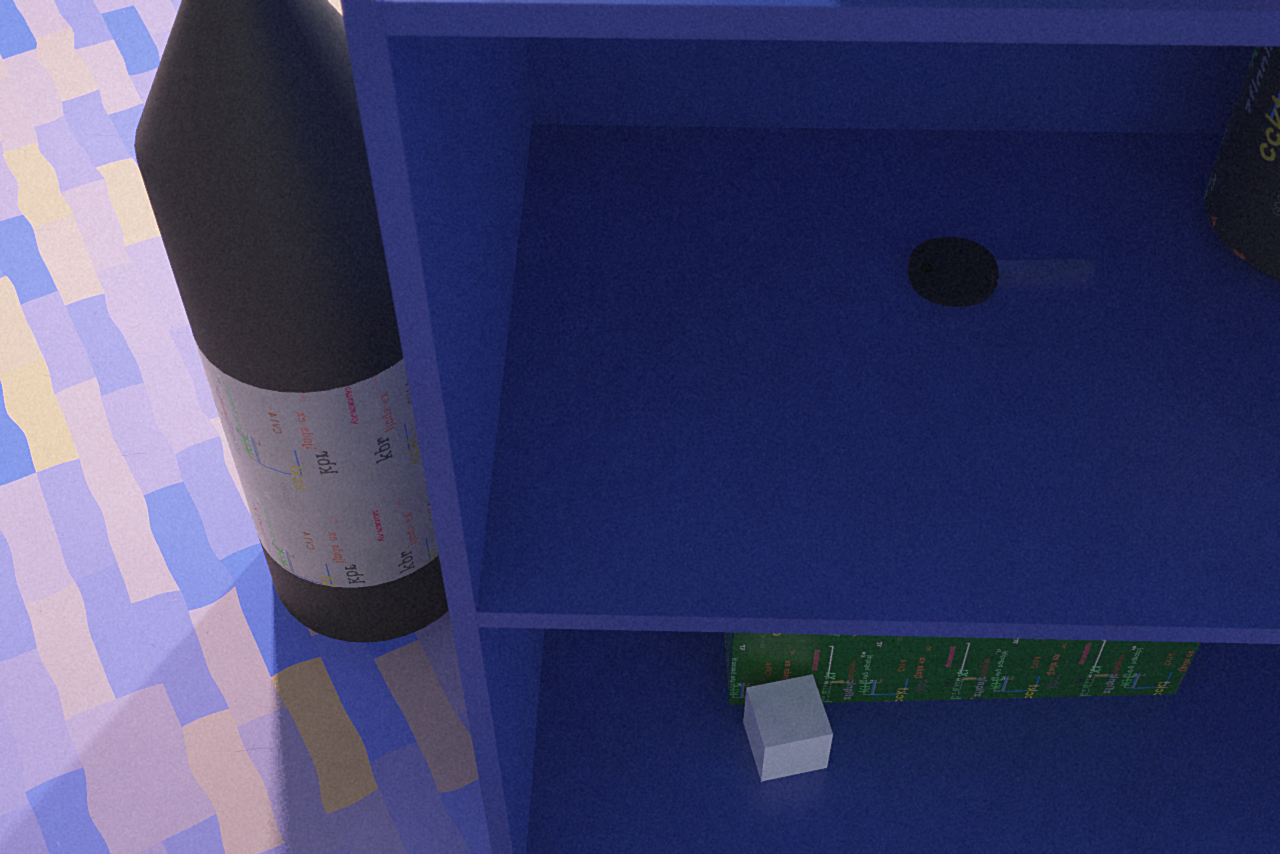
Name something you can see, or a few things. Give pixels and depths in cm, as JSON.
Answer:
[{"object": "key", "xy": [974, 271], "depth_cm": 49.6}]

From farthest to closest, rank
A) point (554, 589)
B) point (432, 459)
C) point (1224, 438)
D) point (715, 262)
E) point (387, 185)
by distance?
point (715, 262) > point (1224, 438) > point (554, 589) > point (432, 459) > point (387, 185)

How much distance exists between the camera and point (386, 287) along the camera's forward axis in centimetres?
50.9

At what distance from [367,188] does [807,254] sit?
14.1 cm

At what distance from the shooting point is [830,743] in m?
0.586

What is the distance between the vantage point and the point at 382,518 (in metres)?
0.587

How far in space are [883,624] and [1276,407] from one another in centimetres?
14.3

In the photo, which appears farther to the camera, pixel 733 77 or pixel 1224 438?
pixel 733 77

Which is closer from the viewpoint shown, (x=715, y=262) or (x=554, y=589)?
(x=554, y=589)

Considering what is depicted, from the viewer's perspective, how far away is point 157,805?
59.9 cm

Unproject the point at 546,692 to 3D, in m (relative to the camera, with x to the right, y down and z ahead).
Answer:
(-0.037, 0.105, 0.622)

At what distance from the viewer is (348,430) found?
0.545m

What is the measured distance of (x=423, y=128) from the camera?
0.320m

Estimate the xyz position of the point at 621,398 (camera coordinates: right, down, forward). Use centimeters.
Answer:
(-0.5, -0.8, 46.7)

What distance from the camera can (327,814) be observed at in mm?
597

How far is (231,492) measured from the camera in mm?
696

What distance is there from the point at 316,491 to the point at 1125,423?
0.282 m

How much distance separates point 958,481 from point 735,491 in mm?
63
